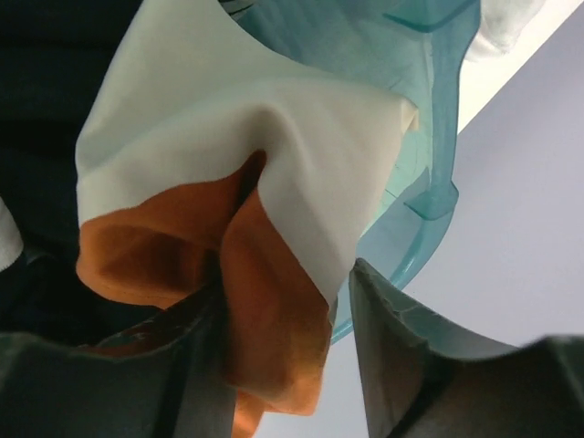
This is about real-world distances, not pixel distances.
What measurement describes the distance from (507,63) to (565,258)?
15.7cm

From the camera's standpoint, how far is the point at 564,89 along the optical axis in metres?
0.316

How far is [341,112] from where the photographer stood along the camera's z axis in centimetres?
10.3

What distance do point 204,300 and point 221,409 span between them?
3.5cm

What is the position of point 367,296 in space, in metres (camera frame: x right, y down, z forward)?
(0.023, 0.023, 0.119)

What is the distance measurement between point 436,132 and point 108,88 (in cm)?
10.8

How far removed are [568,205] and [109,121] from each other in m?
0.337

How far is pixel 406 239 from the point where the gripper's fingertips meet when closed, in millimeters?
75

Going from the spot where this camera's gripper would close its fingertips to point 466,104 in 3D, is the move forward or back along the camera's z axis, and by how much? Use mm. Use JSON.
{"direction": "forward", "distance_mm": 148}

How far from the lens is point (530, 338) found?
0.311 meters

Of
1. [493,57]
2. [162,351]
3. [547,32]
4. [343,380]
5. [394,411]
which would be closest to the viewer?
[162,351]

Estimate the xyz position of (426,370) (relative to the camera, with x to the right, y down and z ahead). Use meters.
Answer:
(0.023, 0.026, 0.066)

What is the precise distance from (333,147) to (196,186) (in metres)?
0.036

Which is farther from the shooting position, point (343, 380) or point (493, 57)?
point (343, 380)

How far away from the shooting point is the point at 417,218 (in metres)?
0.185

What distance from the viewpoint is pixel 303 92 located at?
0.096 meters

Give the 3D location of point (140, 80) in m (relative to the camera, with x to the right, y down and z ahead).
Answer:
(-0.036, -0.033, 0.095)

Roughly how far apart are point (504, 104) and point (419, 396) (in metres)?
0.348

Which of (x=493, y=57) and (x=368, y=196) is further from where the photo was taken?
(x=493, y=57)

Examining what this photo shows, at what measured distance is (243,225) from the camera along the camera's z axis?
0.104 metres

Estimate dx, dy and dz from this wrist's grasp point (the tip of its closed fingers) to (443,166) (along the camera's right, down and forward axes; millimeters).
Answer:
(60, -39, 10)

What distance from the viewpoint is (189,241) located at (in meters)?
0.103

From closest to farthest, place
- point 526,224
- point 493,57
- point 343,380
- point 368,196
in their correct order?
point 368,196
point 493,57
point 526,224
point 343,380

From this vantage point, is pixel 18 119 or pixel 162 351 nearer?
pixel 162 351

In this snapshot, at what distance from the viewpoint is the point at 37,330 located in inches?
4.16

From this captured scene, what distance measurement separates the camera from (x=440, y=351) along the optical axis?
0.203 feet

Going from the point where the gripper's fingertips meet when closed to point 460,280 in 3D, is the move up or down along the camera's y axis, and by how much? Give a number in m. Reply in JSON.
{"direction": "down", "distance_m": 0.038}
